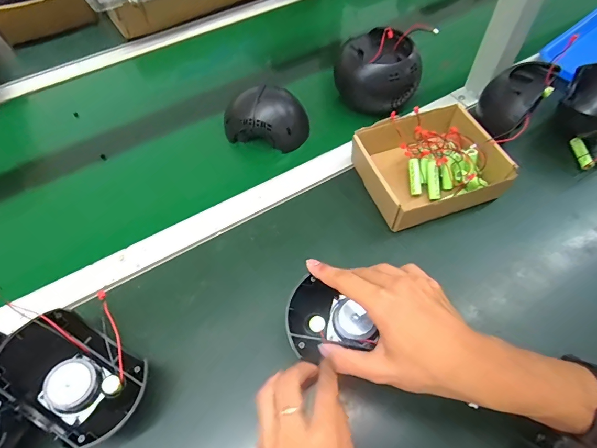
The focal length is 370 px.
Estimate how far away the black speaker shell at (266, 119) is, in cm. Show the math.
Opposite edges: (223, 119), (308, 119)
Actual size ≈ 12.8 cm
Size in the image = 308 − 223 = 85 px
Distance from the camera = focal length × actual size ÷ size in the image = 370 × 12.8 ÷ 85 = 55.7 cm
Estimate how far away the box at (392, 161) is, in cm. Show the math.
Opposite edges: (367, 191), (501, 147)
Actual size ≈ 18.9 cm
Size in the image = √((501 − 367)² + (191 − 147)²) = 141 px
Distance from the camera = focal length × actual size ÷ size in the image = 370 × 18.9 ÷ 141 = 49.6 cm
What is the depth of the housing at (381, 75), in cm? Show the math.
Opposite edges: (377, 27), (377, 116)
Actual size ≈ 13.8 cm
Size in the image = 116 − 27 = 89 px
Distance from the camera = focal length × actual size ÷ size in the image = 370 × 13.8 ÷ 89 = 57.4 cm
